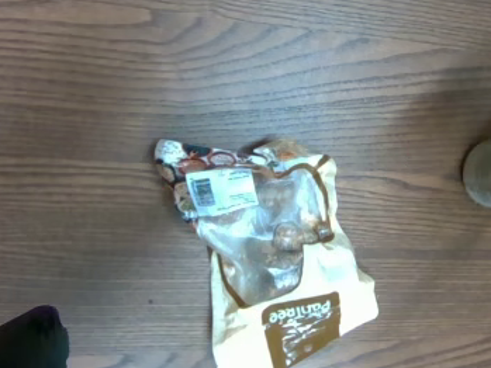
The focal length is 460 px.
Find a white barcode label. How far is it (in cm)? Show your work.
Position in the image: (222, 188)
Edge pixels: (192, 196), (254, 184)
Span in pixels = √((254 − 192)² + (196 − 184)²) = 63 px
Actual span ≈ 4.8 cm
Distance = focal length × actual span ÷ span in pixels = 460 × 4.8 ÷ 63 = 35.0 cm
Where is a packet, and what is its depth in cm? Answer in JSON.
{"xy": [291, 290], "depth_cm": 37.0}
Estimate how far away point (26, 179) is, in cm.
35.2
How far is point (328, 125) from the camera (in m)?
0.407
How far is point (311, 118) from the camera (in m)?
0.403
